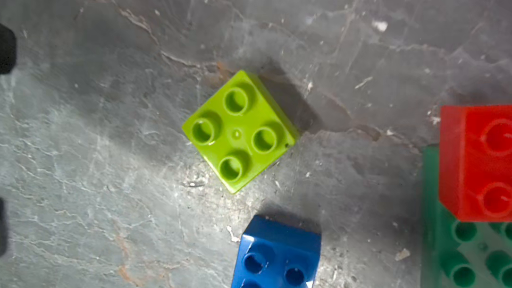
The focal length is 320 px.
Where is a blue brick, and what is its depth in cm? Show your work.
Location: (275, 269)
Edges: (236, 262), (313, 282)
Apparent span = √((313 - 236)² + (282 - 262)²) = 80 px
Real span ≈ 3.1 cm
Depth = focal length × real span / apparent span = 320 × 3.1 / 80 = 12.4 cm
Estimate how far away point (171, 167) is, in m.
0.143
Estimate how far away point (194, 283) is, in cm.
15.1
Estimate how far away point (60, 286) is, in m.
0.160
